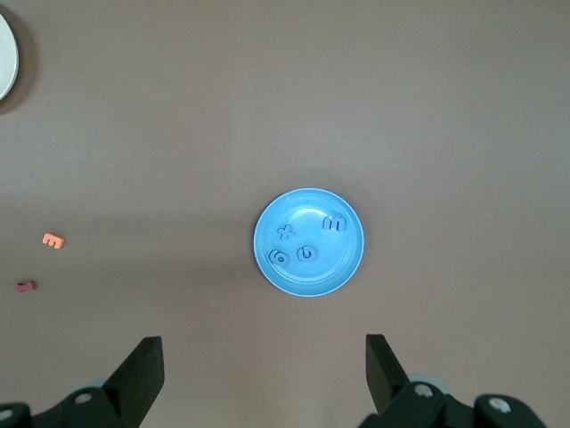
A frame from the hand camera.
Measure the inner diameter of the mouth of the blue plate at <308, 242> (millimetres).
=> 186 millimeters
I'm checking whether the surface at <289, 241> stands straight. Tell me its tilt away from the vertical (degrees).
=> 89°
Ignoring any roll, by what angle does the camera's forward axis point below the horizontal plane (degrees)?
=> 84°
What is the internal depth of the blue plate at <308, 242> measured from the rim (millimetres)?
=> 19 millimeters
